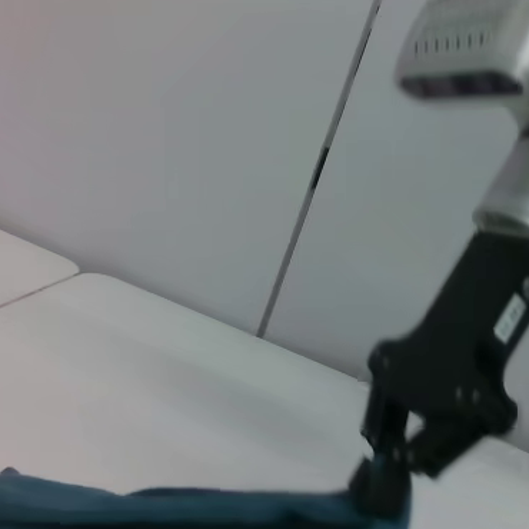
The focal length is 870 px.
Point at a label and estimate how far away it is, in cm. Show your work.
Pixel: (503, 328)
Edge pixels: (499, 338), (521, 299)
Size in pixels = √((521 − 499)² + (338 − 299)²) = 45 px
Real size ≈ 2.3 cm
Depth = focal length × real size / size in pixels = 870 × 2.3 / 45 = 44.5 cm
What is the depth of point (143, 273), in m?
0.89
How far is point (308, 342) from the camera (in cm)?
87.1
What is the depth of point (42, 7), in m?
0.85
